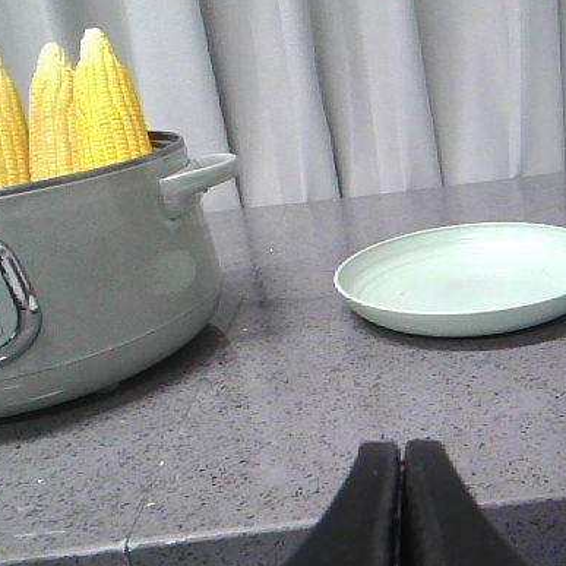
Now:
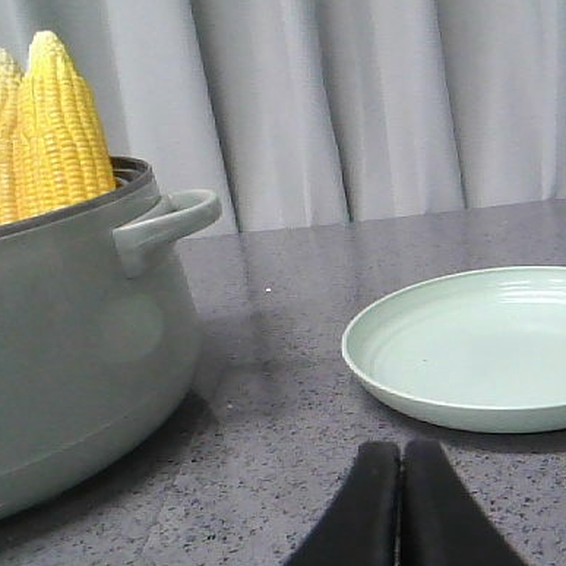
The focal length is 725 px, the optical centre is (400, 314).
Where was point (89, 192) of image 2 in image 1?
[134, 155]
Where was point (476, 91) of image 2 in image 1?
[450, 82]
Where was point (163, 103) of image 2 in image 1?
[175, 93]
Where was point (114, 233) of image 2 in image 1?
[159, 182]
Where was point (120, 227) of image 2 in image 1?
[162, 178]
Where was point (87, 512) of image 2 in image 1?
[140, 396]
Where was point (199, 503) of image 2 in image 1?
[227, 388]
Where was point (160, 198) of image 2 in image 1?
[189, 161]
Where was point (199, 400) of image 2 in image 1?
[220, 326]
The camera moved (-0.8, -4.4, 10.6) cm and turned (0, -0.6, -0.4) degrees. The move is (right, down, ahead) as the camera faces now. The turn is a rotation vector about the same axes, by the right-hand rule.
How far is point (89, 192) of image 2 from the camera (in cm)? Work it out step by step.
Match in image 1: (134, 155)
Lens distortion: small
Without the rotation = (134, 155) rotated by (0, 0.6, 0.4) degrees = (144, 154)
Parallax in x = 144 − 89 = 55 px
Pixels from centre = 144 − 400 = -256 px
Depth = (focal length × move right − pixels from centre × move ahead) / parallax = (725 × (-0.8) − (-256) × 10.6) / 55 = (-580 − (-2713.6)) / 55 = 2133.6 / 55 = 38.8 cm
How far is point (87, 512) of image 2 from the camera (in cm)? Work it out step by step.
Match in image 1: (140, 396)
Lens distortion: small
Without the rotation = (140, 396) rotated by (0, 0.6, 0.4) degrees = (148, 394)
Parallax in y = 394 − 512 = -118 px
Pixels from centre = 394 − 314 = 80 px
Depth = (focal length × move down − pixels from centre × move ahead) / parallax = (725 × (-4.4) − 80 × 10.6) / (-118) = (-3190 − 848) / (-118) = -4038 / (-118) = 34.2 cm
